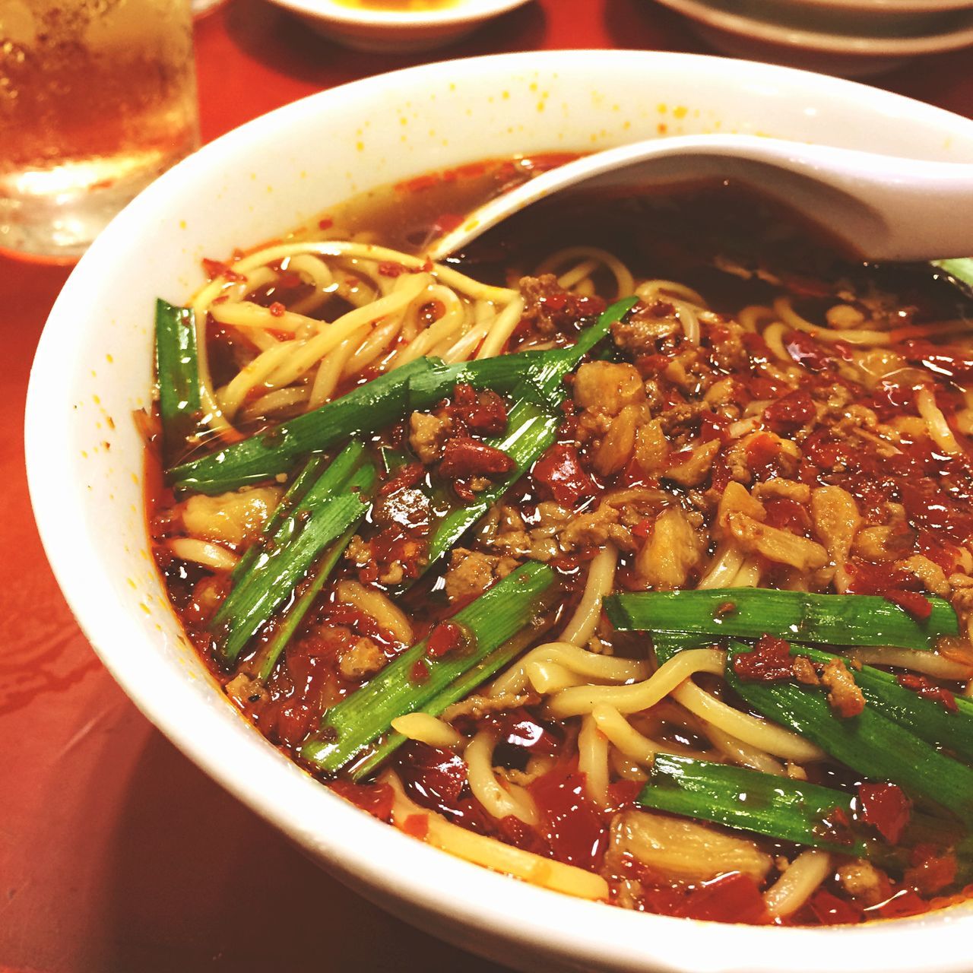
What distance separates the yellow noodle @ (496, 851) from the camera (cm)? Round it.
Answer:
approximately 16 centimeters
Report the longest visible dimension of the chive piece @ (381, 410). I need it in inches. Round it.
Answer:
approximately 3 inches
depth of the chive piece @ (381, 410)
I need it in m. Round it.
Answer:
approximately 0.20 meters
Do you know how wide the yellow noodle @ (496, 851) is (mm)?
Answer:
approximately 4 millimeters
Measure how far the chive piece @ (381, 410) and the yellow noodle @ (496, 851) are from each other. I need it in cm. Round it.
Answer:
approximately 7 centimeters
